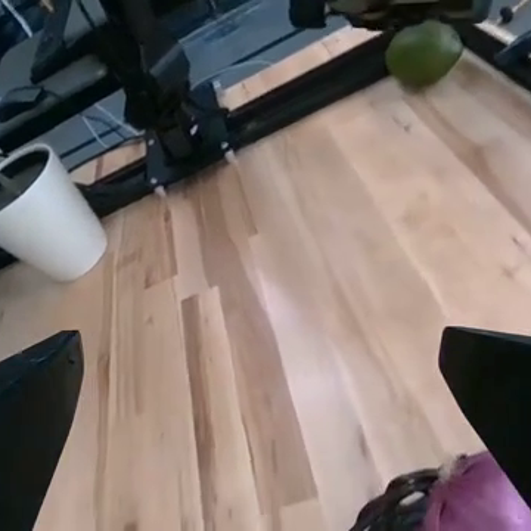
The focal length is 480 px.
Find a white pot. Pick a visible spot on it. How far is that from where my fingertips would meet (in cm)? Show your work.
Where the fingertips would meet: at (266, 346), depth ≈ 10.9 cm
White pot: at (42, 226), depth ≈ 54.7 cm
Ahead = object depth − fingertip depth = 54.7 − 10.9 = 43.8 cm
Right of the fingertips ≈ -21.6 cm
Down from the fingertips ≈ -6.3 cm
Distance = √(ahead² + right² + down²) = √(43.8² + (-21.6)² + (-6.3)²) = 49.2 cm
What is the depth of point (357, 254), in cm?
44.3
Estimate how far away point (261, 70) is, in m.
0.763
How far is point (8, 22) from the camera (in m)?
3.272
